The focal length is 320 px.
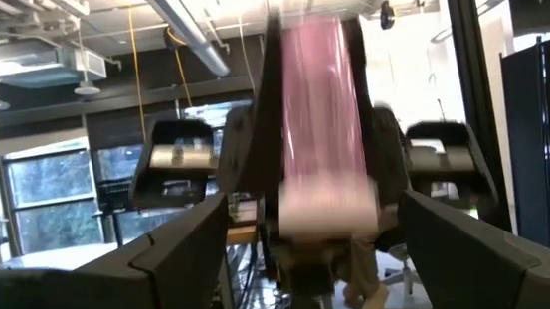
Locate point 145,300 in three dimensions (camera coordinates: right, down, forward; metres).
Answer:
(-0.023, 0.026, 0.057)

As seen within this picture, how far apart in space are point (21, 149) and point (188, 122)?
17.170 feet

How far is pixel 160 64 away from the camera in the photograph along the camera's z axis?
4226 mm

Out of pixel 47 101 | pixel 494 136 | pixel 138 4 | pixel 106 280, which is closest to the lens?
pixel 106 280

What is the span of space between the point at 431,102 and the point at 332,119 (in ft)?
14.386

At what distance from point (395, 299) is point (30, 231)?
14.896ft

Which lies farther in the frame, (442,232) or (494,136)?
(494,136)

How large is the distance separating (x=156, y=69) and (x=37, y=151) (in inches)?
75.39

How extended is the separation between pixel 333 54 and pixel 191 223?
62 millimetres

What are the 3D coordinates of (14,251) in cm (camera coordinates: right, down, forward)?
(-336.6, 126.0, 421.6)

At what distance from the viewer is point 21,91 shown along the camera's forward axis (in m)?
4.243

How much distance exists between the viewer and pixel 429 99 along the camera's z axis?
12.979 feet

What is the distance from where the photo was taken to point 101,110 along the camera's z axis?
4246 mm

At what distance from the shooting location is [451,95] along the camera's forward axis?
3.929 meters

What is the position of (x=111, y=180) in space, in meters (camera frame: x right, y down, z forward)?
(-2.142, 0.340, 4.272)

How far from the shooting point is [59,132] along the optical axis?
13.978 ft

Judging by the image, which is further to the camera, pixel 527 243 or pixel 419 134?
pixel 419 134

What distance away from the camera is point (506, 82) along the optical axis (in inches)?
108.47

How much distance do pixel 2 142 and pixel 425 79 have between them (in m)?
5.522

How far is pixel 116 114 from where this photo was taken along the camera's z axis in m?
4.254

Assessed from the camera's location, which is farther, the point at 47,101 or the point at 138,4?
the point at 47,101

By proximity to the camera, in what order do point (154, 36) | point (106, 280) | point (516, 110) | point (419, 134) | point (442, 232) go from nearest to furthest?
point (106, 280) < point (442, 232) < point (419, 134) < point (516, 110) < point (154, 36)

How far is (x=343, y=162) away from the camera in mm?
83
